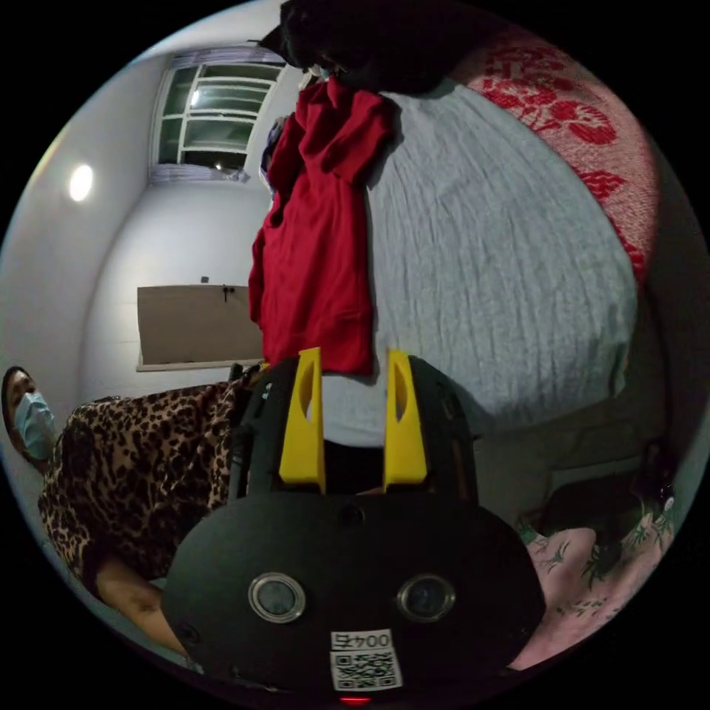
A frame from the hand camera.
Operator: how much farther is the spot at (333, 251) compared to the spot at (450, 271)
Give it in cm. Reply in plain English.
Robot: Around 11.6 centimetres deeper.
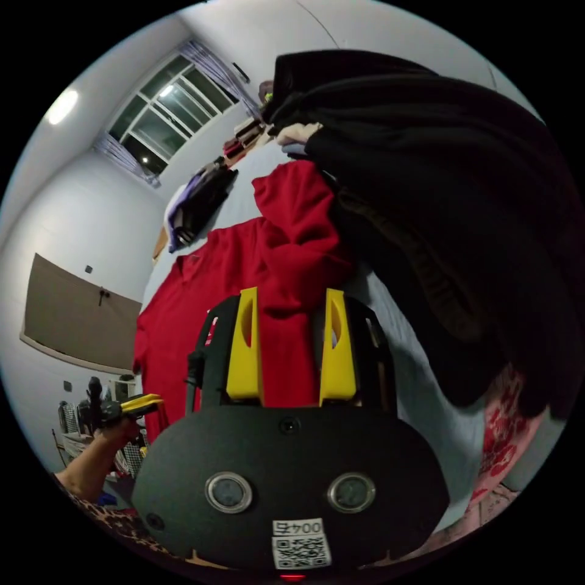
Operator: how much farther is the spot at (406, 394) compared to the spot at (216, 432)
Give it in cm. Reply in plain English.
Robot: Around 13.0 centimetres deeper.
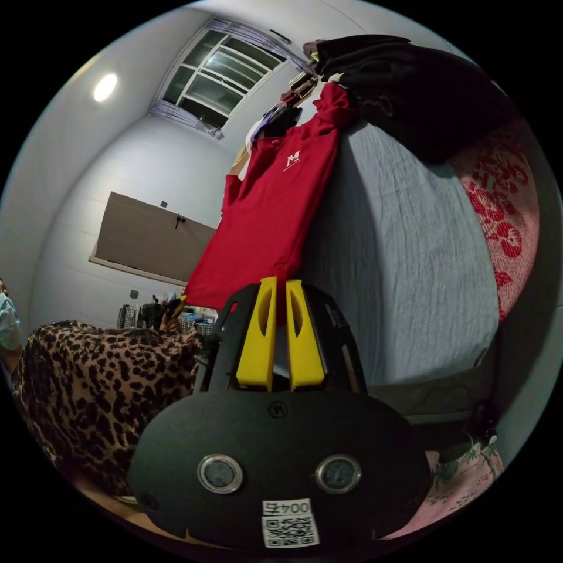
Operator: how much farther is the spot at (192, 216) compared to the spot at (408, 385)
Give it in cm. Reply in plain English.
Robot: Around 212.4 centimetres deeper.
